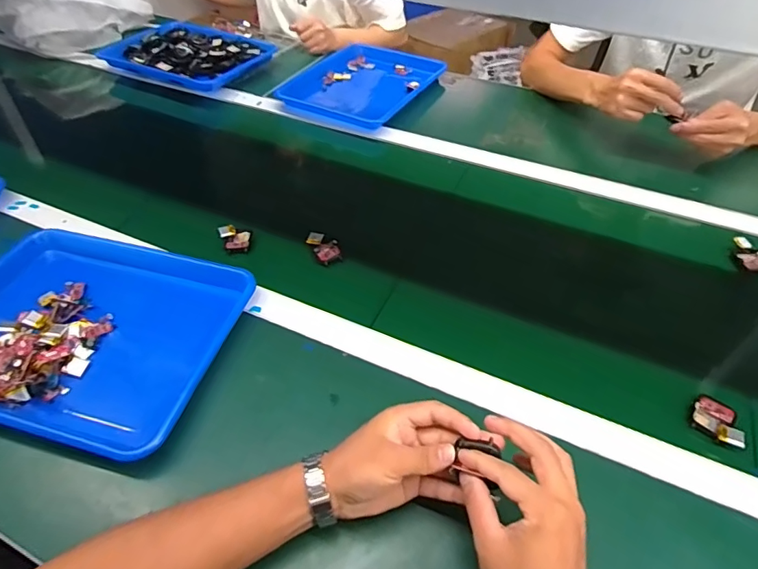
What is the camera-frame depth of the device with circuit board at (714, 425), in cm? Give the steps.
Opposite edges: (692, 404), (745, 438)
True size across the view ≈ 6.4 cm
Apparent size = √((745 − 692)² + (438 − 404)²) = 63 px
Focal length ≈ 490 px
Distance = focal length × true size / apparent size = 490 × 6.4 / 63 = 49.8 cm
